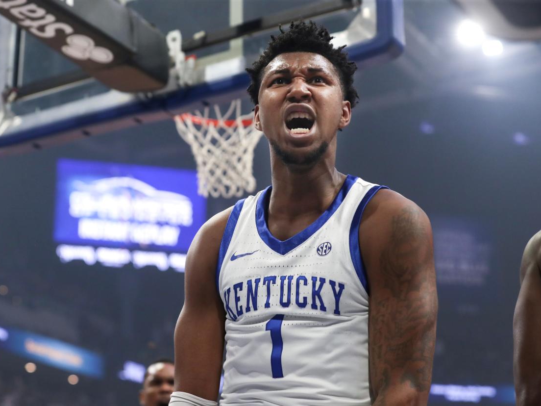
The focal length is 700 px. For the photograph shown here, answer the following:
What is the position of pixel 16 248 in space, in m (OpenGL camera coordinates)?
(-5.00, -0.90, -13.75)

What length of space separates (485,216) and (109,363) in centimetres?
760

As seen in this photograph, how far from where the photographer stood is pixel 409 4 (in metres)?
12.0

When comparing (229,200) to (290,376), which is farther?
(229,200)

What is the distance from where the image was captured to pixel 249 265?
1.95 m

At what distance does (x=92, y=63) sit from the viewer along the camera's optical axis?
390 centimetres

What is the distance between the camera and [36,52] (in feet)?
15.3

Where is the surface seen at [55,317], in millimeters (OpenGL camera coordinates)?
(-4034, -2148, -13097)

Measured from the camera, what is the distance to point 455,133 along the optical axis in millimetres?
13579

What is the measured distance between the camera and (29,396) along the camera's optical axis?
40.7 feet

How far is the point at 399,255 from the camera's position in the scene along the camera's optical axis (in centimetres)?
176

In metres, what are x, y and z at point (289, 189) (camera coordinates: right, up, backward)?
(0.06, 0.04, -2.07)

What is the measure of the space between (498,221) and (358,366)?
12.1 meters

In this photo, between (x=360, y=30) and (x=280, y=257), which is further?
(x=360, y=30)

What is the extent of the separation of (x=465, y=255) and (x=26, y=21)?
10608 millimetres

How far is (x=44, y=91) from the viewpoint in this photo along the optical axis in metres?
4.56

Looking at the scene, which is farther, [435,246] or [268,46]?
[435,246]

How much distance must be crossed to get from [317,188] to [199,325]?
1.76ft

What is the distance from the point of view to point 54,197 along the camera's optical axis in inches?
554

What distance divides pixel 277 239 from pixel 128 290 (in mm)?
12376

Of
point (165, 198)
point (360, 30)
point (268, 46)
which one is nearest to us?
point (268, 46)

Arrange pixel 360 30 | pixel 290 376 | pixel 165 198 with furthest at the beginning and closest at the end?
pixel 165 198 → pixel 360 30 → pixel 290 376

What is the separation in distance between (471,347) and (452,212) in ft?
8.34
